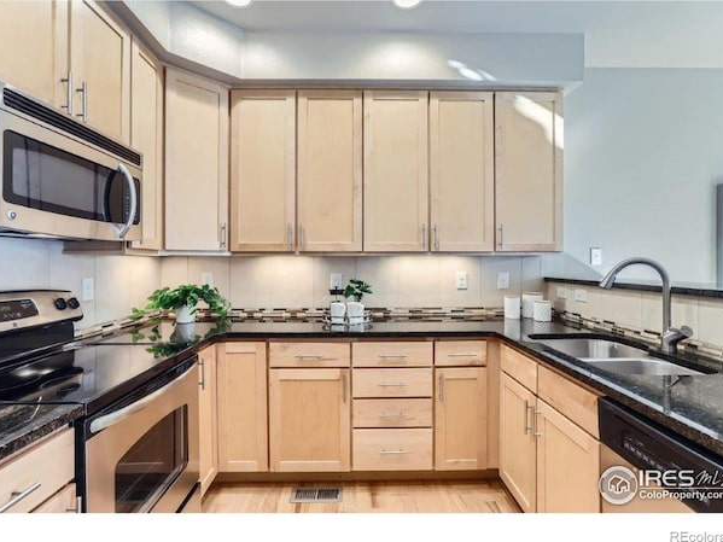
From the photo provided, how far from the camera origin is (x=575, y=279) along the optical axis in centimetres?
257

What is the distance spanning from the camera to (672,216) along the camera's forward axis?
9.40ft

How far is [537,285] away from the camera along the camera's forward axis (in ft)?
9.46

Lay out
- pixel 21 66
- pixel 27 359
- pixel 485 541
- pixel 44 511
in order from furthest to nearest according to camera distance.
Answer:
pixel 27 359
pixel 21 66
pixel 44 511
pixel 485 541

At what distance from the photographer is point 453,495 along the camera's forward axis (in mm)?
2247

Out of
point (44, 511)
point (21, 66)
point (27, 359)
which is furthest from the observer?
point (27, 359)

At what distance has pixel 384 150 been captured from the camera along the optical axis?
8.32 feet

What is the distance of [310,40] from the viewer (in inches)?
96.3

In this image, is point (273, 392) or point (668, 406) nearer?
point (668, 406)

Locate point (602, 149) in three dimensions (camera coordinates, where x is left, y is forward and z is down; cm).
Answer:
(-161, 286, -82)

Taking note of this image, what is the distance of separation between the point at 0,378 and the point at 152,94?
4.88 ft

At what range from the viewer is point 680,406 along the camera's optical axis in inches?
41.2

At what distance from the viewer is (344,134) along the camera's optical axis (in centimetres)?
253

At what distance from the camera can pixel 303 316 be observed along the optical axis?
281 centimetres

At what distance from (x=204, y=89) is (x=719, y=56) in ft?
10.5

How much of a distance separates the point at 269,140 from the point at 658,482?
91.5 inches

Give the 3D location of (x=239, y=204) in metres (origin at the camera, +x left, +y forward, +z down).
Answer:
(0.72, 2.51, -0.39)

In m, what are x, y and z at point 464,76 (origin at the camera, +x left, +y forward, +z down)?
(-0.59, 2.46, -1.12)

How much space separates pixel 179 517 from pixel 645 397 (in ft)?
3.71

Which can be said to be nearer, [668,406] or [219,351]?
[668,406]

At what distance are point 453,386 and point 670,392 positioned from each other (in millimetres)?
1230

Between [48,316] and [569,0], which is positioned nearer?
[48,316]

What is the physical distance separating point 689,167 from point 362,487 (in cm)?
294
